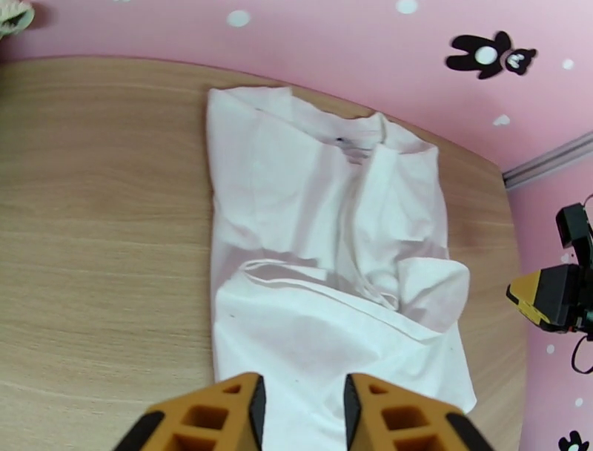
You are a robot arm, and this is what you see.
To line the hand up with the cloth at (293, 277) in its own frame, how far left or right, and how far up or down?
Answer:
Left 0.8 centimeters, then down 7.8 centimeters.
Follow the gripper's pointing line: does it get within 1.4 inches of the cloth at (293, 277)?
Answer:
nope
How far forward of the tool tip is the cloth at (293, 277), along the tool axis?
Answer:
16.8 centimeters.
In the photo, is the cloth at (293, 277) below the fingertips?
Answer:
Nope.
